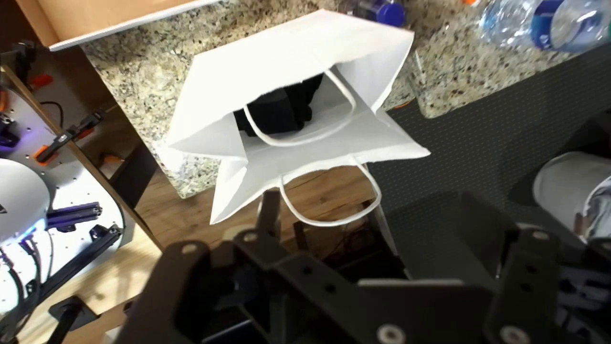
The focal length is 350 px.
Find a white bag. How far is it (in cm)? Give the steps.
Pixel: (336, 44)
Endpoints: (165, 140), (382, 110)
Apparent size = √((382 − 165)² + (140 − 110)²) = 219 px
Physical size ≈ 21.8 cm
Distance = focal length × physical size ÷ apparent size = 350 × 21.8 ÷ 219 = 34.8 cm
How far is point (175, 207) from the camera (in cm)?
164.3
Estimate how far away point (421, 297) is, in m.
0.09
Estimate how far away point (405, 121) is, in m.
1.63
